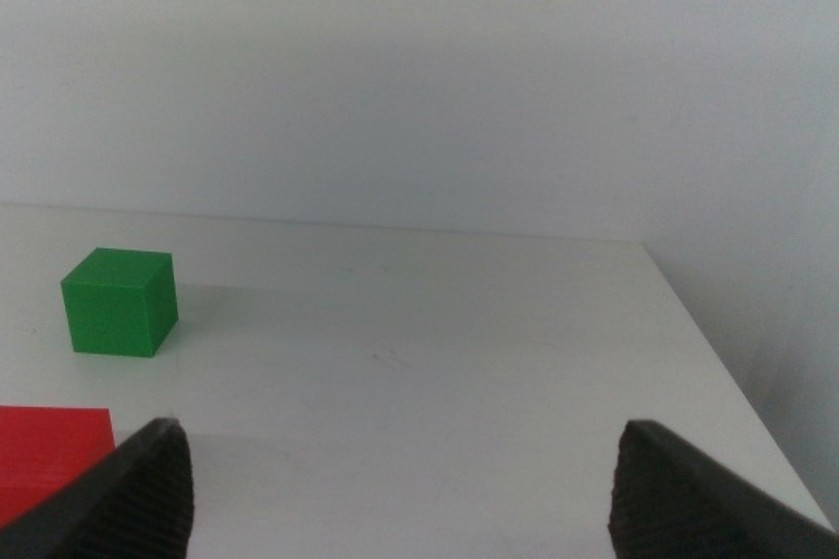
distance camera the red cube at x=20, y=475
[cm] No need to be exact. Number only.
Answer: 27
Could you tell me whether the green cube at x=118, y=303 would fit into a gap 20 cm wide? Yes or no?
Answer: Yes.
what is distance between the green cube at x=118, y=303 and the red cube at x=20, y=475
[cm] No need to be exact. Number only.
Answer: 17
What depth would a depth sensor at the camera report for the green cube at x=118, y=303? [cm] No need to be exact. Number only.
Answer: 43
